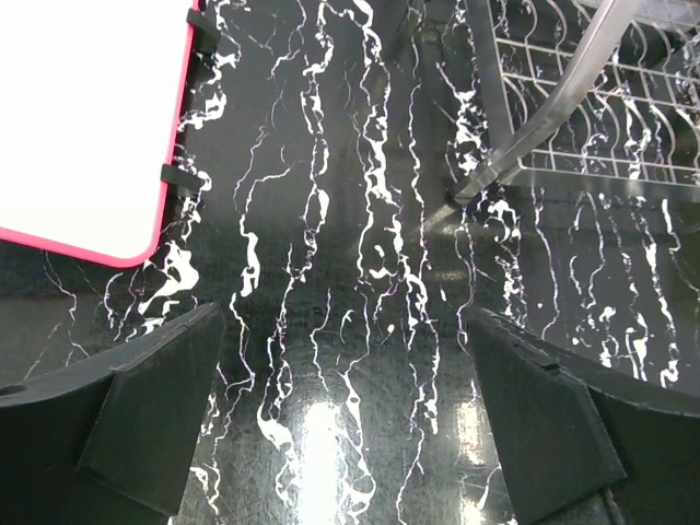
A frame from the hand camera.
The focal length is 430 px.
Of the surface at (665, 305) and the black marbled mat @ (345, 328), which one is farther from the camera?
the surface at (665, 305)

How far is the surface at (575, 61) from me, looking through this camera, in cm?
approx. 26.5 cm

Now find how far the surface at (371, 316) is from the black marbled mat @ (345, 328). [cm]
approx. 2.5 cm

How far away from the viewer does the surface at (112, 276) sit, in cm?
approx. 30.8 cm

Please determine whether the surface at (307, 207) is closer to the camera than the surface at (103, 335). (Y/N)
N

